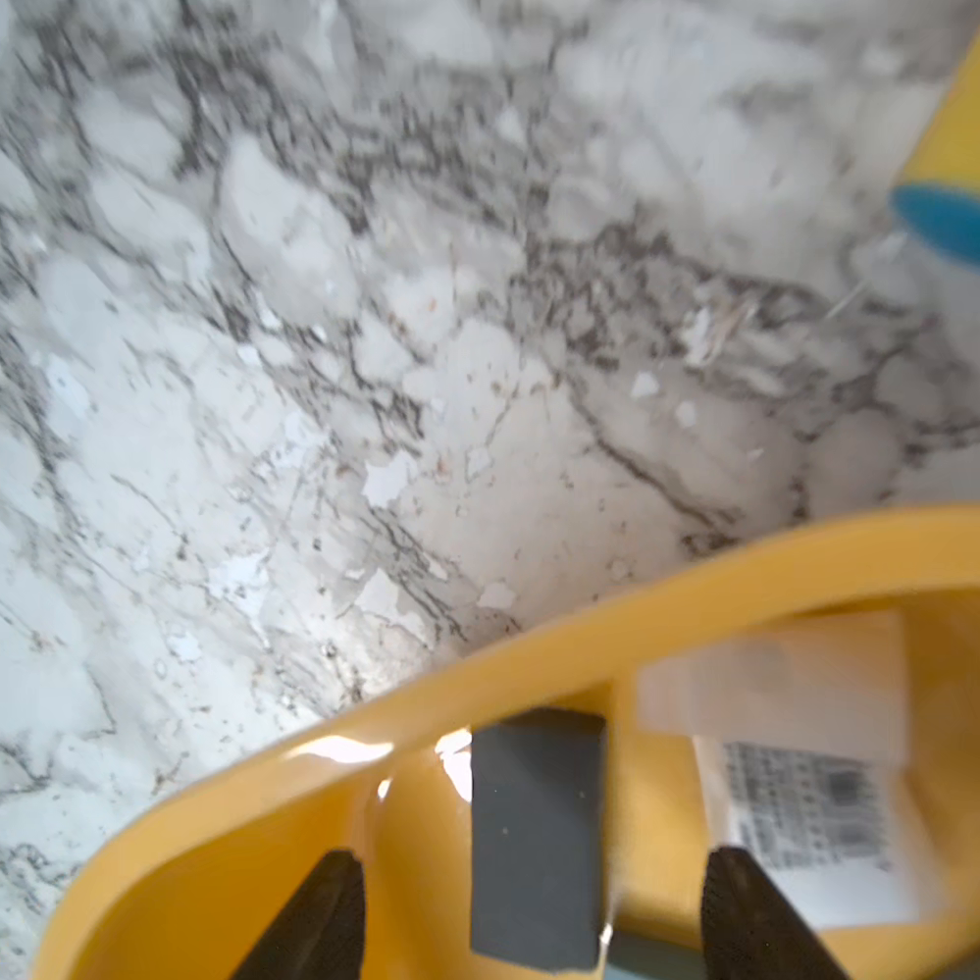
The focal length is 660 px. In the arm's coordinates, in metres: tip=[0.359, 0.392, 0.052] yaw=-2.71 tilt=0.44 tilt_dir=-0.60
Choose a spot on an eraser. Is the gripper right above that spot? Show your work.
Eraser: at (536, 831)
Where the gripper would land: (553, 802)
Offset right in the picture ≈ -0.003 m
Offset up in the picture ≈ -0.005 m
Picture right, in the arm's axes = (cos(yaw), sin(yaw)) = (cos(-2.71), sin(-2.71)) = (-0.908, -0.418)
Picture up, in the arm's axes = (-sin(yaw), cos(yaw)) = (0.418, -0.908)
Move = offset right × picture right + offset up × picture up = -0.003 × (-0.908, -0.418) + (-0.005) × (0.418, -0.908) = (0.001, 0.006) m
New position = tip + move = (0.359, 0.392) + (0.001, 0.006) = (0.360, 0.398) m
Distance to move = √(0.001² + 0.006²) = 0.006 m
Lined up (within 0.02 m)? 0.006 < 0.02, so yes
